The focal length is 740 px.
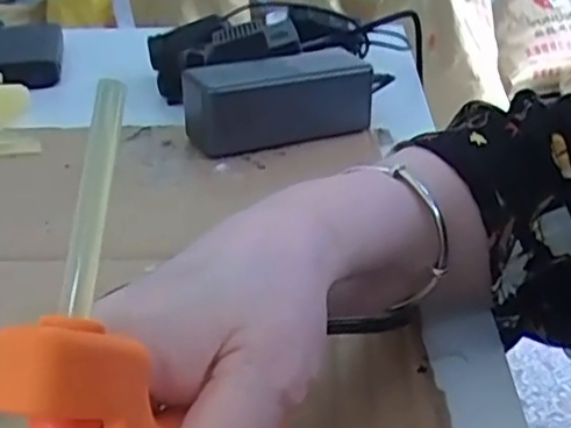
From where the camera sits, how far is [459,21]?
7.816 ft

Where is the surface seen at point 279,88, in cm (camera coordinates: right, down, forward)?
(-0.4, -8.6, 50.9)

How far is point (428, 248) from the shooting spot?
0.943 feet

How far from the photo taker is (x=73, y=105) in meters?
0.746

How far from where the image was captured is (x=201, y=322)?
0.195 m

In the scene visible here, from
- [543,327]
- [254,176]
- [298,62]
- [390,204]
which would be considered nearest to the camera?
[390,204]

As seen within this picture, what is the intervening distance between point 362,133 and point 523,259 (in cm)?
25.0

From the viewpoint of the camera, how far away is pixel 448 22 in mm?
2323

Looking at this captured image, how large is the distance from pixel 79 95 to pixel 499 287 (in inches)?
21.21

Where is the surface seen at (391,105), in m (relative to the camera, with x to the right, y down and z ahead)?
(0.094, -0.097, 0.657)

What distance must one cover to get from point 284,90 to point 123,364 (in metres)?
0.371

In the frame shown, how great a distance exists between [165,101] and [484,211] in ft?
1.310

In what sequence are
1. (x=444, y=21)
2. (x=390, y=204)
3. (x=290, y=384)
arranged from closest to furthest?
(x=290, y=384) → (x=390, y=204) → (x=444, y=21)

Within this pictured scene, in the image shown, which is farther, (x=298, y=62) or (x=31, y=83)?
(x=31, y=83)

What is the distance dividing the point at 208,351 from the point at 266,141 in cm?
33.6

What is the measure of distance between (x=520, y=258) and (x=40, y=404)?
0.222m

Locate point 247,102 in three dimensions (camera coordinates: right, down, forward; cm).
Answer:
(-2.6, -7.5, 49.9)

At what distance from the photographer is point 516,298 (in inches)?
12.43

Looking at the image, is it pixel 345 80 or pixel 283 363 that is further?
pixel 345 80

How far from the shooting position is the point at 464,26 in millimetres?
2416

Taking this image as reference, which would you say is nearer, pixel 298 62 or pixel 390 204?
pixel 390 204

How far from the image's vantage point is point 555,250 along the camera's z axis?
318mm

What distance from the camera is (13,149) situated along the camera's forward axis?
1.767 ft
